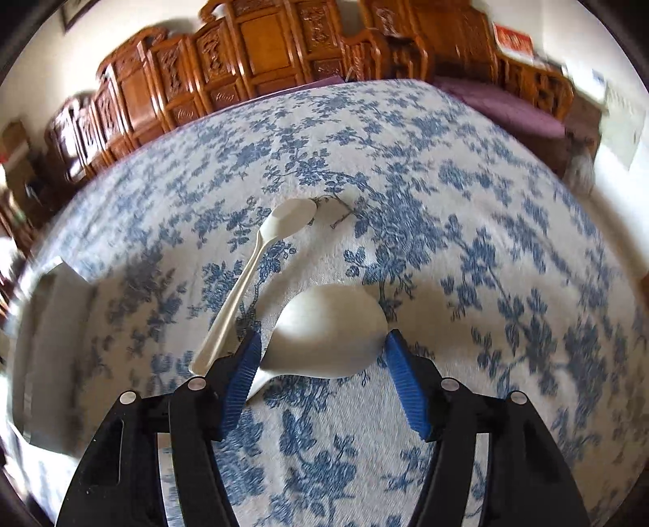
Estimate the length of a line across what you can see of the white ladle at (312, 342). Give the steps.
Actual size ≈ 4.2 cm
Endpoints: (301, 293), (321, 377)
Apparent size = sqrt((321 - 301)^2 + (377 - 293)^2) = 86 px
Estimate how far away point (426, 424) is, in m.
0.062
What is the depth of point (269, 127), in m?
0.325
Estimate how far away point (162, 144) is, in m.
0.437
